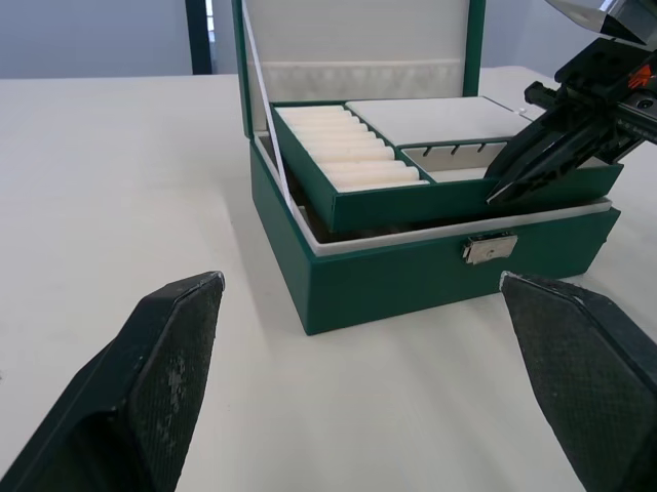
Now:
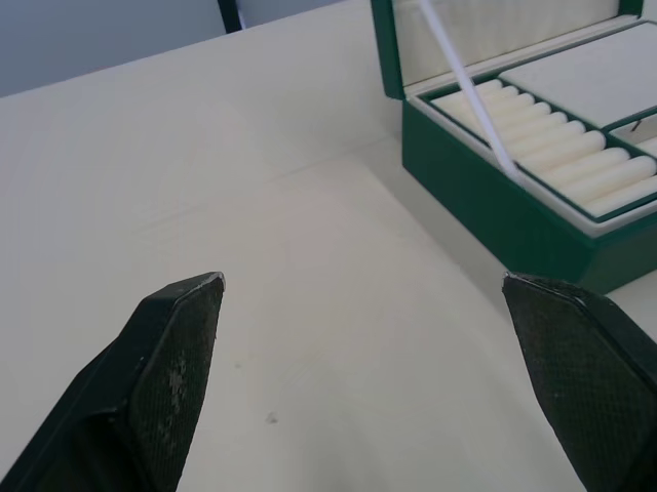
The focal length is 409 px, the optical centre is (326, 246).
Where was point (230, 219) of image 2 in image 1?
[78, 212]
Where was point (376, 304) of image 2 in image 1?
hidden
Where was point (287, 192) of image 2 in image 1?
[143, 200]
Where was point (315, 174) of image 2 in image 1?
[175, 191]
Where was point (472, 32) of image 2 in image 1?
[327, 99]
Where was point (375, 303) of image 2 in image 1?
hidden
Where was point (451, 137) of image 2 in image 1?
[267, 172]
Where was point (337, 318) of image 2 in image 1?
[118, 303]
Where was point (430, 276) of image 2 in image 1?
hidden
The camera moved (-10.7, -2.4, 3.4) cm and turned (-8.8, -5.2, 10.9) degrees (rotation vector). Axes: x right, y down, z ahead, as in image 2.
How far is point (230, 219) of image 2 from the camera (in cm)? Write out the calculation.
In image 1: (78, 212)
Lens distortion: small
Without the rotation = (78, 212) rotated by (8.8, 5.2, -10.9) degrees = (115, 194)
Shift in x = 115 - 230 = -115 px
Pixels from centre = 115 - 326 = -211 px
Depth = (focal length · move right - pixels from centre · move ahead) / shift = (409 · (-10.7) - (-211) · 3.4) / (-115) = (-4376.3 - (-717.4)) / (-115) = -3658.9 / (-115) = 31.8 cm
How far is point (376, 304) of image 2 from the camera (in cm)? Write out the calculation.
In image 1: hidden, so can't triangulate
Estimated depth ≈ 23.8 cm
